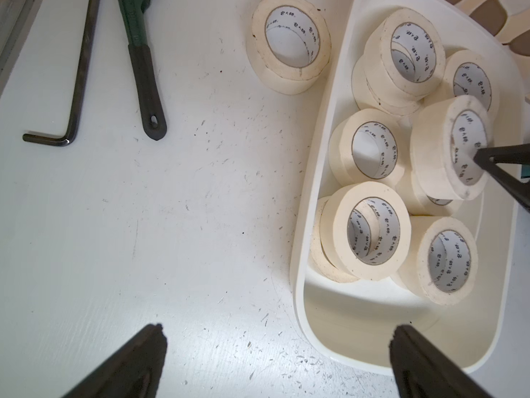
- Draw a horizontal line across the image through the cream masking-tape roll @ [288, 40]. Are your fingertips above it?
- No.
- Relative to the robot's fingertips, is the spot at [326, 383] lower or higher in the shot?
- The spot at [326, 383] is lower in the shot.
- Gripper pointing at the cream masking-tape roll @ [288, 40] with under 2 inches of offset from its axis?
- no
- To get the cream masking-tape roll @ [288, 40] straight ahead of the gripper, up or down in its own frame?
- You'd move up.
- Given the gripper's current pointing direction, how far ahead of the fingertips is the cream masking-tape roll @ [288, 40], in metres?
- 0.364 metres more.
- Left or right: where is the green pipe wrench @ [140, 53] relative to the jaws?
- The answer is left.
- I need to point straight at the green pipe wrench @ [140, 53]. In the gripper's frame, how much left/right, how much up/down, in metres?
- Move 0.167 metres left and 0.104 metres up.
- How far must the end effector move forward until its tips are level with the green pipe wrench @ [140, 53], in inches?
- Around 10.6 inches forward.
